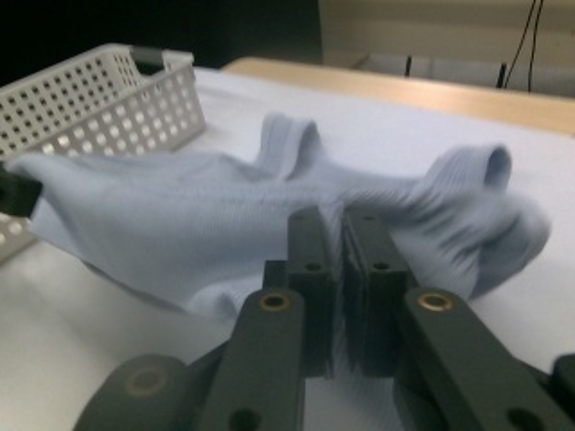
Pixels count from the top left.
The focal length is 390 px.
quick check: pixel (351, 105) or pixel (387, 69) closer to cam?
=> Pixel (351, 105)
From the camera's point of view, which is nearer: pixel (36, 119) or pixel (390, 153)?
=> Pixel (390, 153)
Give the 3D distance separating pixel (31, 290) and pixel (459, 24).
=> About 148.7 cm
Measure the straight-line distance from pixel (351, 105) to pixel (387, 69).
=> About 158.0 cm
Camera-to-pixel (459, 24) range?
=> About 133.6 cm
